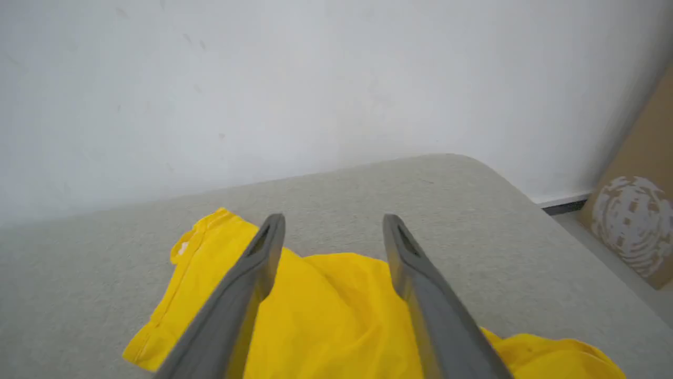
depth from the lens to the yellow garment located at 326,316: 18.8 centimeters
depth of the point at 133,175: 52.0 centimeters
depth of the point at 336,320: 18.6 centimeters
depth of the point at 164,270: 27.4 centimeters
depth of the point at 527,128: 57.8 centimeters
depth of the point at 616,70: 52.2 centimeters
